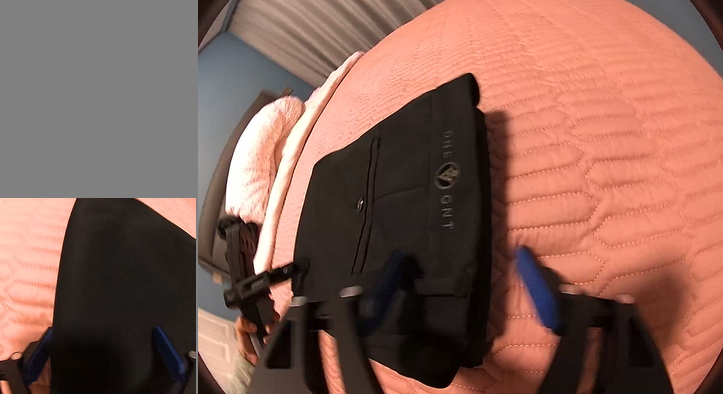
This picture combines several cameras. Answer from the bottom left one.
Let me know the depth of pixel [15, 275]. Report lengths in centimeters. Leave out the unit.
11.1
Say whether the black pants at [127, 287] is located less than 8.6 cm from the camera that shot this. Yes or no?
No.
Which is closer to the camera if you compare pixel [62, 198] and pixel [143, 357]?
pixel [143, 357]
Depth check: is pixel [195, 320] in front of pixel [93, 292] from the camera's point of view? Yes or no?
No.
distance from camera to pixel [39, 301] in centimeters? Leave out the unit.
11.4
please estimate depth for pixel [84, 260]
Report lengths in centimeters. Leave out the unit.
12.1
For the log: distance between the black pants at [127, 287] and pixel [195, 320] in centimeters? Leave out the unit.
12.3
